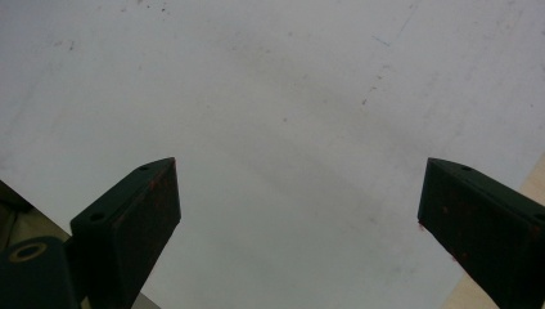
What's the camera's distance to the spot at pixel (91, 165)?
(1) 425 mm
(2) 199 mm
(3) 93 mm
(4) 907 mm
2

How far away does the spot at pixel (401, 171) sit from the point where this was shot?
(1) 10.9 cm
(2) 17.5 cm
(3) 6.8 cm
2

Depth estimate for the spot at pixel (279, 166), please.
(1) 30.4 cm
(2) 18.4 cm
2

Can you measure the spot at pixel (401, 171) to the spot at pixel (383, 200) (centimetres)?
2.1 cm

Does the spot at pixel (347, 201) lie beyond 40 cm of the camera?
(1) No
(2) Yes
1

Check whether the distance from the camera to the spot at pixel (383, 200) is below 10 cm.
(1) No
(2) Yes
1

